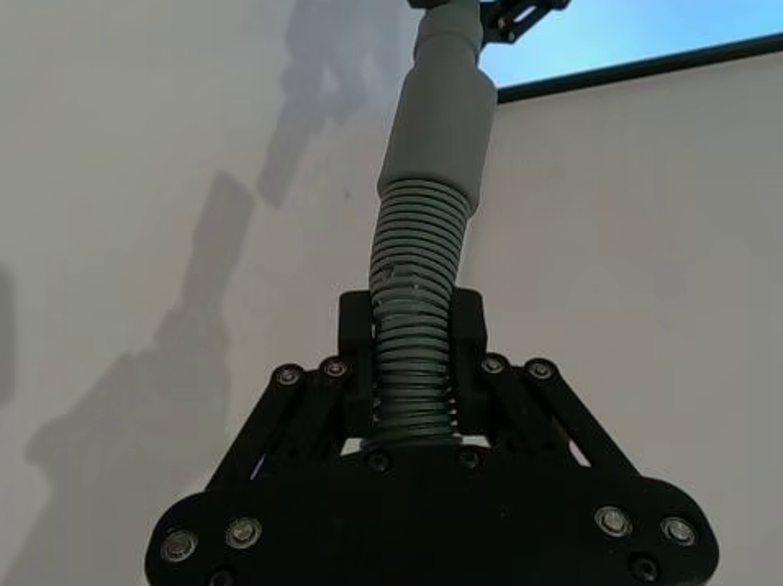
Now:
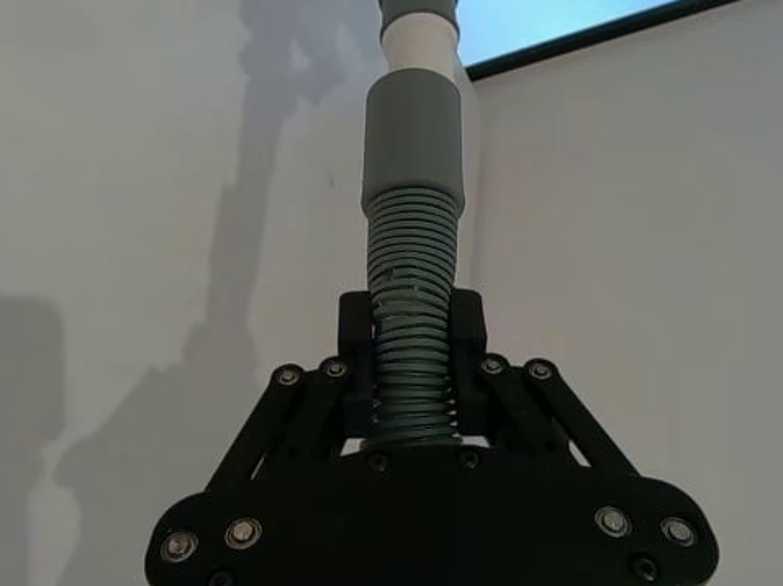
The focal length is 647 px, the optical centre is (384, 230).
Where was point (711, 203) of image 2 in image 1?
[691, 247]
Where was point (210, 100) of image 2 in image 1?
[252, 115]
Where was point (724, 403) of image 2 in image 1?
[683, 431]
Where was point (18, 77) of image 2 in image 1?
[107, 89]
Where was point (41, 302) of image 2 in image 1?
[109, 277]
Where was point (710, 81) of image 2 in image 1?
[702, 132]
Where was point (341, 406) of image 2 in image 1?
on the gripper
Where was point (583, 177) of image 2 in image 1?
[577, 210]
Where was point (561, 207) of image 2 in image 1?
[552, 236]
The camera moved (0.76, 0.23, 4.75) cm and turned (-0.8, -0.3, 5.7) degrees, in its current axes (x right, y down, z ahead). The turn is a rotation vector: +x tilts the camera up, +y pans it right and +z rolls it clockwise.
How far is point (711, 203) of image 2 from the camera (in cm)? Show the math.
Same point in image 1: (691, 247)
Lens distortion: small
With the camera's turn undone = (691, 247) rotated by (0.8, 0.3, -5.7) degrees = (695, 207)
Parallax in x = 695 - 711 = -16 px
Pixels from centre = 695 - 384 = 311 px
Depth = (focal length * move right - pixels from centre * move ahead) / parallax = (647 * 0.76 - 311 * 4.75) / (-16) = (491.72 - 1477.25) / (-16) = -985.53 / (-16) = 61.6 cm
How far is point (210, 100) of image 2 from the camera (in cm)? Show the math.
Same point in image 1: (252, 115)
Lens distortion: small
With the camera's turn undone = (252, 115) rotated by (0.8, 0.3, -5.7) degrees = (244, 119)
Parallax in x = 244 - 210 = 34 px
Pixels from centre = 244 - 384 = -140 px
Depth = (focal length * move right - pixels from centre * move ahead) / parallax = (647 * 0.76 - (-140) * 4.75) / 34 = (491.72 - (-665)) / 34 = 1156.72 / 34 = 34.0 cm
